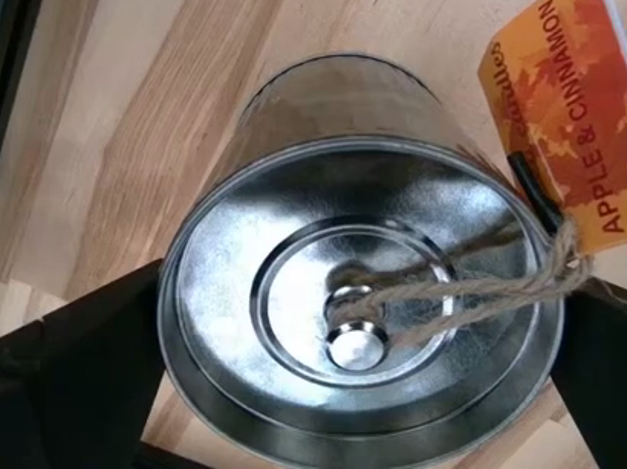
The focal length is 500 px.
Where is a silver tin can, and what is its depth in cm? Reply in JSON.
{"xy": [358, 191], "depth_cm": 8.5}
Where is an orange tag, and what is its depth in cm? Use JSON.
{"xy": [558, 77], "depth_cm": 8.8}
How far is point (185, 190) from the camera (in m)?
0.180
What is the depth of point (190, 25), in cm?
15.7
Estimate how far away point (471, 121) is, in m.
0.166
